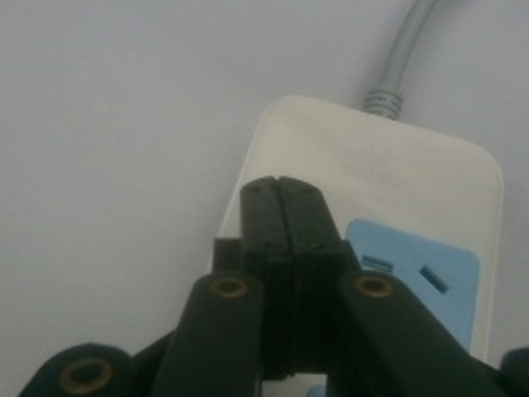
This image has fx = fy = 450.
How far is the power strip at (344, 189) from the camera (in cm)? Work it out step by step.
Actual size ≈ 7.0 cm
Opposite edges: (251, 145), (494, 260)
Apparent size = √((494 − 251)² + (260 − 145)²) = 269 px
Depth = focal length × actual size ÷ apparent size = 450 × 7.0 ÷ 269 = 11.7 cm
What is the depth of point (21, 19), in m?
0.177
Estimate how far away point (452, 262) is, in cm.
11.3
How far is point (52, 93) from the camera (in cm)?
16.5
